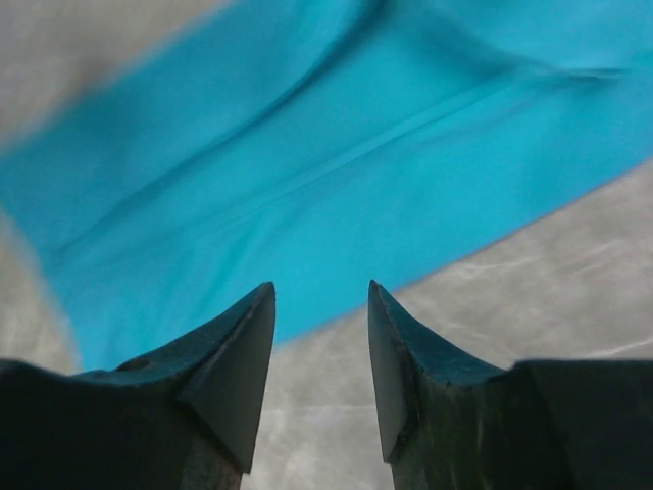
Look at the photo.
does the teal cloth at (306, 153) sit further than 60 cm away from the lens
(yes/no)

No

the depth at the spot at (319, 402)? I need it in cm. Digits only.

30.6

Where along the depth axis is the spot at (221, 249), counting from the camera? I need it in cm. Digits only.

30.0

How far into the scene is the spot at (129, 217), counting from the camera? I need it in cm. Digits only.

30.5

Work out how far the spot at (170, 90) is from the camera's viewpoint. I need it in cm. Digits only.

29.8

